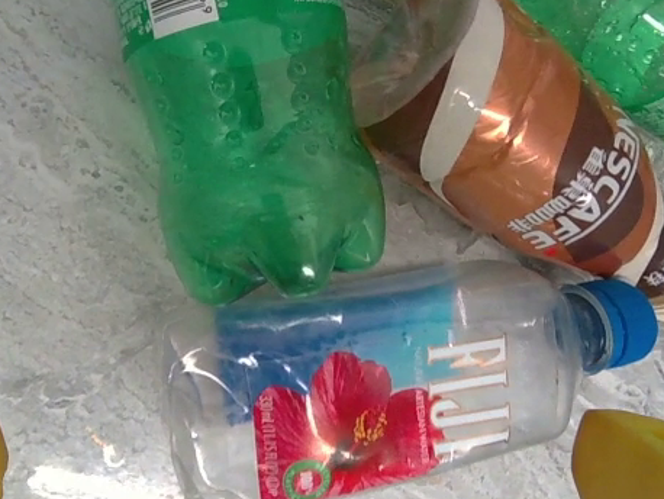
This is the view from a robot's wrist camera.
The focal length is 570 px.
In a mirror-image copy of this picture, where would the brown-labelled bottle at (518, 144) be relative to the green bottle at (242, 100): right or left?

left

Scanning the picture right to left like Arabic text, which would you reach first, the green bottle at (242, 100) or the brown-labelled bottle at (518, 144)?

the brown-labelled bottle

